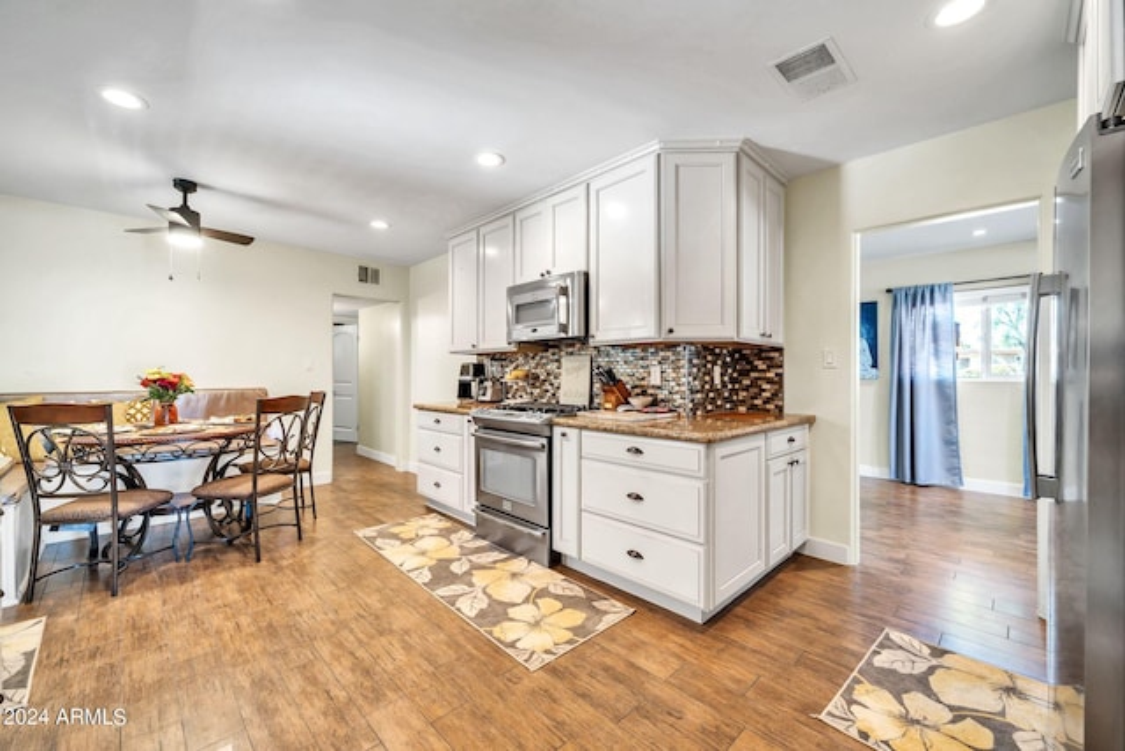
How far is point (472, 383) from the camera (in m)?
4.38
